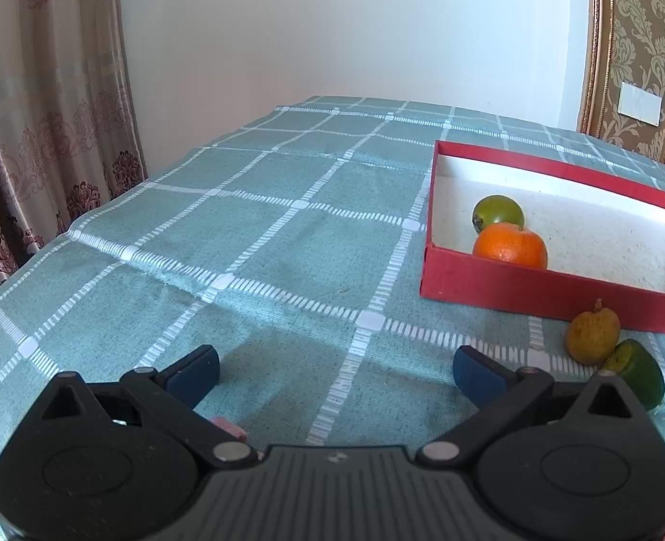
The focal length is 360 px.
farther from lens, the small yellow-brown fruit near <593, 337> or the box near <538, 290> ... The box.
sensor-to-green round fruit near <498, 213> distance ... 8.3 inches.
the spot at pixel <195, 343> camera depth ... 6.6 inches.
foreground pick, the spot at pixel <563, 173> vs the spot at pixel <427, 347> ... The spot at pixel <427, 347>.
